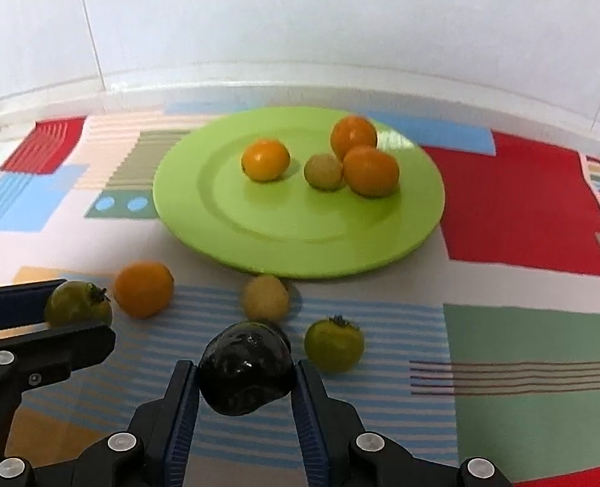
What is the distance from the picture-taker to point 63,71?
34.9 centimetres

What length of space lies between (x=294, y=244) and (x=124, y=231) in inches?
4.96

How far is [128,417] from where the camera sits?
0.16 metres

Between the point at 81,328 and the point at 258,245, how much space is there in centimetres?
12.8

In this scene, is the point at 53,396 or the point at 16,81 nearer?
the point at 53,396

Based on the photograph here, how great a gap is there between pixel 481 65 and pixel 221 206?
300 millimetres

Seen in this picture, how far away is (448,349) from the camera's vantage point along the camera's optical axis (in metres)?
0.19

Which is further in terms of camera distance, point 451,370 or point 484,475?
point 451,370

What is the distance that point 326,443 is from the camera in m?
0.07

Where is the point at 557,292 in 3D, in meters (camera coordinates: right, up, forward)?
(0.188, -0.031, 0.224)

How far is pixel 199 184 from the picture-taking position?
0.28 meters

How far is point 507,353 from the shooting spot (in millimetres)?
191

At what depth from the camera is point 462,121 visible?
35.7 cm

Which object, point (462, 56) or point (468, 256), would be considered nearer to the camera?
point (468, 256)

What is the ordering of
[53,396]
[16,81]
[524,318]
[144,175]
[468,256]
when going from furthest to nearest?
[16,81]
[144,175]
[468,256]
[524,318]
[53,396]

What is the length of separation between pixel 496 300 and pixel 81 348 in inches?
9.07

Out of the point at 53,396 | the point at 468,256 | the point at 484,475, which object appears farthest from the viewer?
the point at 468,256

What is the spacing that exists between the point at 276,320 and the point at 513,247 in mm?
190

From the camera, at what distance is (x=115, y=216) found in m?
0.27

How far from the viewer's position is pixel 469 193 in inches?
11.72

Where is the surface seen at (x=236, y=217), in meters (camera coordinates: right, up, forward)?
(-0.043, 0.018, 0.257)

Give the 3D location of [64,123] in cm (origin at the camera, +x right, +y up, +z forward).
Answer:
(-27.0, 14.8, 36.6)
